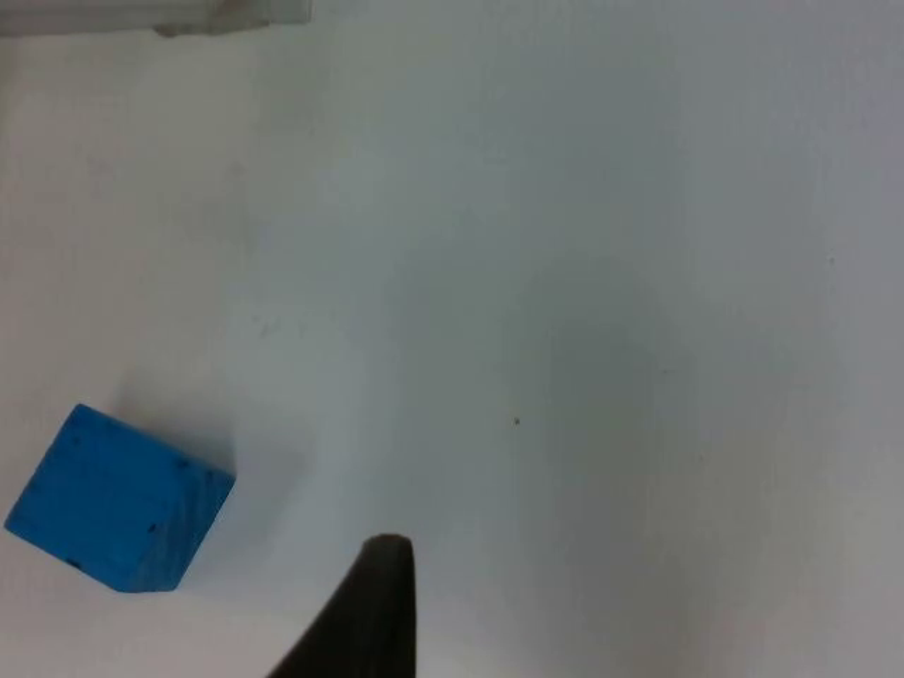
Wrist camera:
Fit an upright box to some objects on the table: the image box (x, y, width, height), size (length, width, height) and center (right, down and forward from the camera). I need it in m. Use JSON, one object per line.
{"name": "blue cube", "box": [6, 405, 228, 187], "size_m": [0.052, 0.049, 0.052], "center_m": [-0.118, 0.061, 0.321]}

